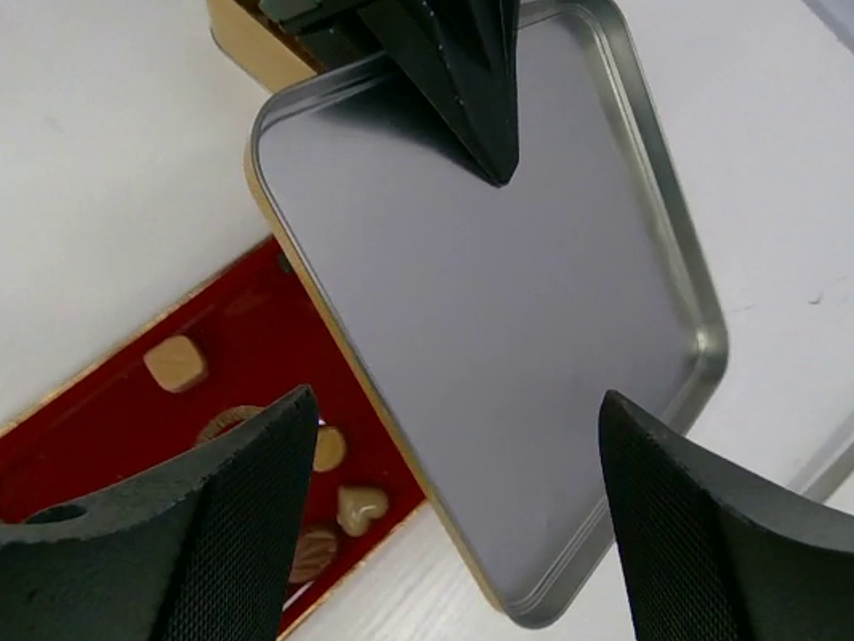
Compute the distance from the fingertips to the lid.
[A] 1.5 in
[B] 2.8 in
B
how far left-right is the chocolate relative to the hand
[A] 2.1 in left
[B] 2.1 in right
A
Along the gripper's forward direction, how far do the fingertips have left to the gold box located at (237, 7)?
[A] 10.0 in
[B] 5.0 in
A
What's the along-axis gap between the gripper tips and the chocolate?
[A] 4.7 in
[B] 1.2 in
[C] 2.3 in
C
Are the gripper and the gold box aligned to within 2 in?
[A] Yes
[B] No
B
